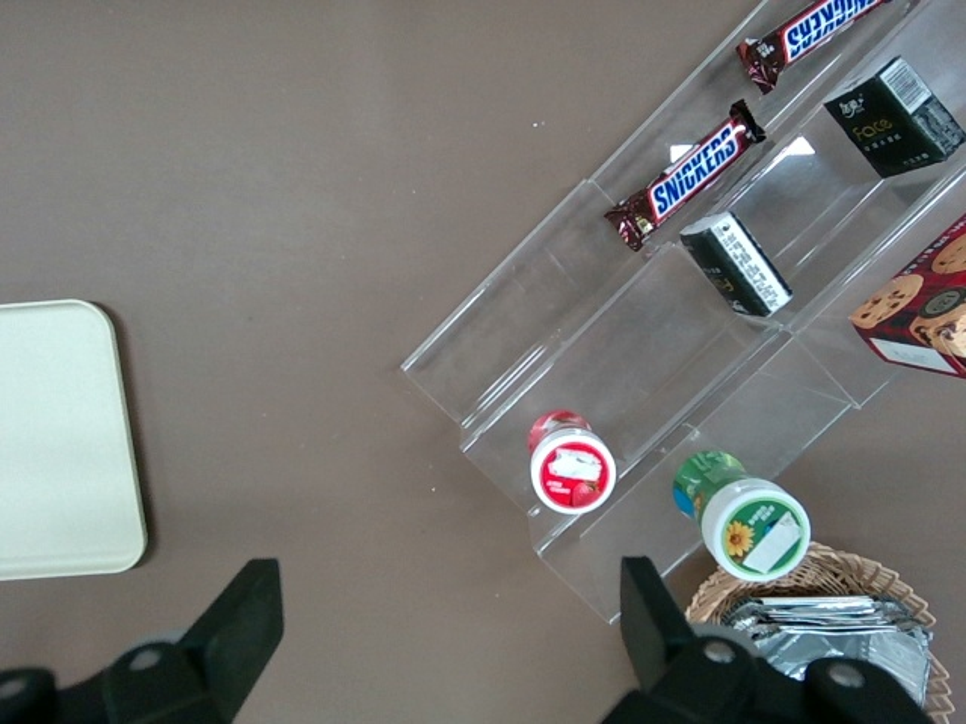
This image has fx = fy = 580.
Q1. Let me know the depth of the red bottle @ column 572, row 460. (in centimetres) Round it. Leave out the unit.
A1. 38

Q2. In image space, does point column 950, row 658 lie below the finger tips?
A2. yes

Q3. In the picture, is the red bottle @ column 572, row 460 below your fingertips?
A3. no

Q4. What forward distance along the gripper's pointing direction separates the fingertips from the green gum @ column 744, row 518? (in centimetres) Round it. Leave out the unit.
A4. 16

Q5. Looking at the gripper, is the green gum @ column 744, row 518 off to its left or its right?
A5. right

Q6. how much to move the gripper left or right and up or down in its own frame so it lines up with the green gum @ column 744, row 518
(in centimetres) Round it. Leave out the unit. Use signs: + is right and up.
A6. [15, -5]

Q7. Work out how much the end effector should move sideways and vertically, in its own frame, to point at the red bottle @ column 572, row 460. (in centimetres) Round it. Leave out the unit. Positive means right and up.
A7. [6, -4]

